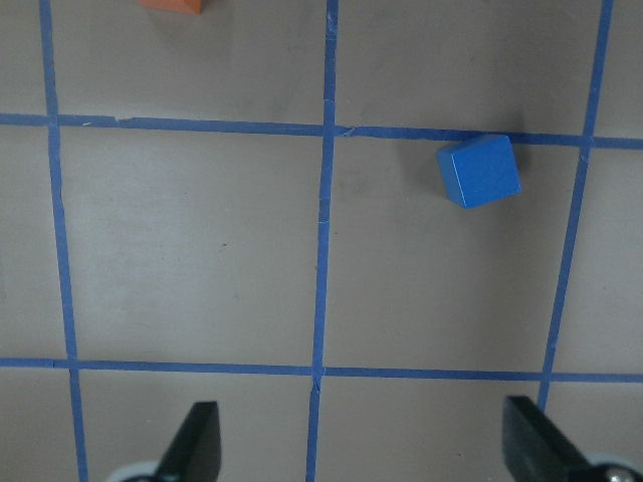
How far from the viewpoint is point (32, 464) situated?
0.496 m

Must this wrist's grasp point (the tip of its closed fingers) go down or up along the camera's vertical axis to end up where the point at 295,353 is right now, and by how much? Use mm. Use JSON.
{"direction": "down", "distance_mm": 58}

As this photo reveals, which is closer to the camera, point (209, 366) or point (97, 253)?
point (97, 253)

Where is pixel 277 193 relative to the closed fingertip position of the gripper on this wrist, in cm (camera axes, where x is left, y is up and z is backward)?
(5.7, 10.2, -27.5)

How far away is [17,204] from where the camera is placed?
431 mm

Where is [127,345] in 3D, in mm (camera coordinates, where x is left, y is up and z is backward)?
(202, -109, -466)

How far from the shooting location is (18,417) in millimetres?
483

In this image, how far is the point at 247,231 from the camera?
1.449 ft

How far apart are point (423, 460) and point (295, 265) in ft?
0.854

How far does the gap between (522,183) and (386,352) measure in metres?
0.213

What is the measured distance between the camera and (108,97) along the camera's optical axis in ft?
1.348

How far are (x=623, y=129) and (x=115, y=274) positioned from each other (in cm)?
49.9

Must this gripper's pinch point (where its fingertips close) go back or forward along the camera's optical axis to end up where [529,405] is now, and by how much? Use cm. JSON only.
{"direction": "back", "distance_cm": 2.4}

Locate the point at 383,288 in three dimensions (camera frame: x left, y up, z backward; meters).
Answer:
(-0.055, -0.050, -0.458)

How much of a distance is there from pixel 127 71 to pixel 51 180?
4.84 inches

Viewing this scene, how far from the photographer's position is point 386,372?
479 mm

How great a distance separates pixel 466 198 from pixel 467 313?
0.137 meters

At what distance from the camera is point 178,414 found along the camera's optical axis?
1.593 ft

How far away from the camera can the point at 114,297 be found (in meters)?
0.454

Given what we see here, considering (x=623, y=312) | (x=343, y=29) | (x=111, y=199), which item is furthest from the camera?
(x=623, y=312)

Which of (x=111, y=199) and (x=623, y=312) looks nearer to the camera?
(x=111, y=199)

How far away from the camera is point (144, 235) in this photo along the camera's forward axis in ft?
1.445

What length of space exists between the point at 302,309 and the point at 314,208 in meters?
0.103

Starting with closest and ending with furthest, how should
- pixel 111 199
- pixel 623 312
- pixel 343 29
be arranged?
pixel 343 29 < pixel 111 199 < pixel 623 312

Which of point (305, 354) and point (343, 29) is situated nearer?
point (343, 29)

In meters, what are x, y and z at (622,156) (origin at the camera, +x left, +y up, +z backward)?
(-0.276, 0.077, -0.434)

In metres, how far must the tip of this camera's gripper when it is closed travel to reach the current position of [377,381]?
0.337
